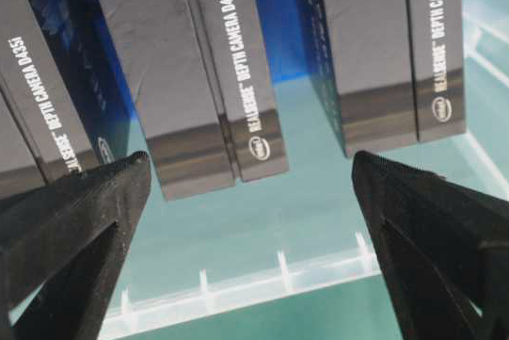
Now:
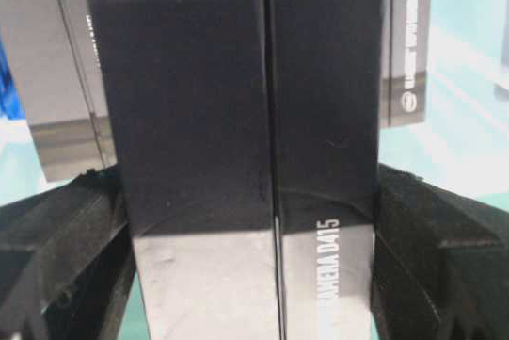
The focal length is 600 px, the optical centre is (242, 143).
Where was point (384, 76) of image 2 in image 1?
[406, 80]
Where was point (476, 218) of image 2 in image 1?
on the gripper
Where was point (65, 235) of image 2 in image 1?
on the gripper
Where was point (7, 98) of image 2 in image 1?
out of view
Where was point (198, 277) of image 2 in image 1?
out of view
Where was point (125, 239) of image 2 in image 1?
on the gripper
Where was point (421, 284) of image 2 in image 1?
on the gripper
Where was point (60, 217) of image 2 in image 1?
on the gripper
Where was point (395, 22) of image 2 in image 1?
[414, 8]
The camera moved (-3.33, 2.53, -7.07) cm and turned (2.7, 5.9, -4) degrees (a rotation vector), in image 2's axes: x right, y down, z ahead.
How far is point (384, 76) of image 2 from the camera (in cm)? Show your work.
Match in image 1: (406, 80)
Lens distortion: small
With the camera's turn undone = (406, 80) rotated by (-2.7, -5.9, 4) degrees = (344, 119)
Disparity in y = 119 - 76 = 43 px
Pixels from centre = 119 - 143 = -24 px
Depth = (focal length * move down - pixels from centre * move ahead) / disparity = (600 * 2.53 - (-24) * (-7.07)) / 43 = (1518 - 169.68) / 43 = 1348.32 / 43 = 31.4 cm
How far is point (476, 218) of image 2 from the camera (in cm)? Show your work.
Match in image 1: it moves with the camera, so can't triangulate
Depth by eye ~ 10.5 cm
